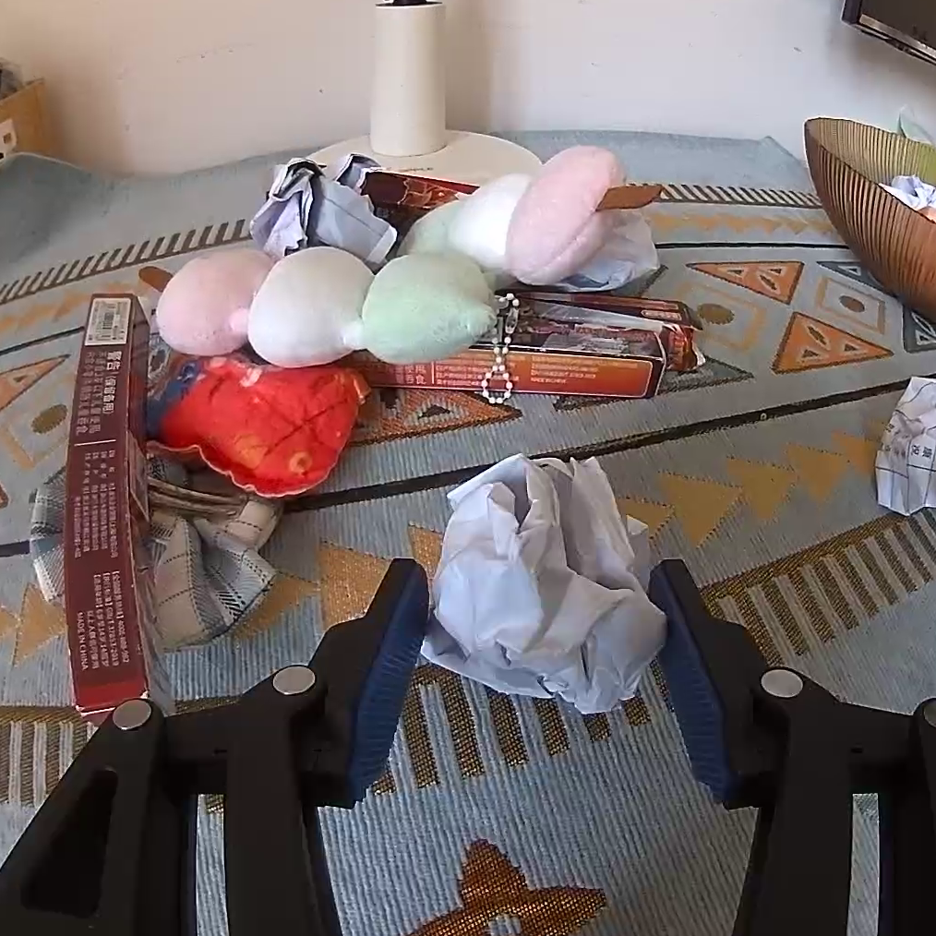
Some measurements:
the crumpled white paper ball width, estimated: 39 mm
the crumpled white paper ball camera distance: 96 mm
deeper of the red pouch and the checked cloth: the red pouch
